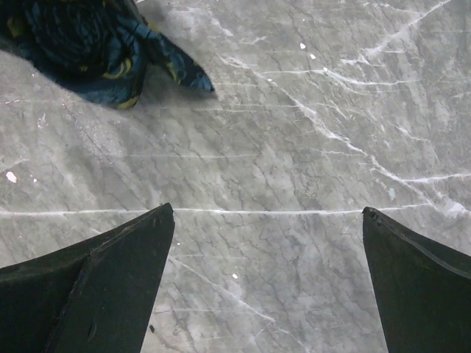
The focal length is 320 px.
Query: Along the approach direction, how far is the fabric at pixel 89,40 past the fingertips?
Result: 0.091 m
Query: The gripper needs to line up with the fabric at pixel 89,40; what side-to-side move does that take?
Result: left 0.101 m
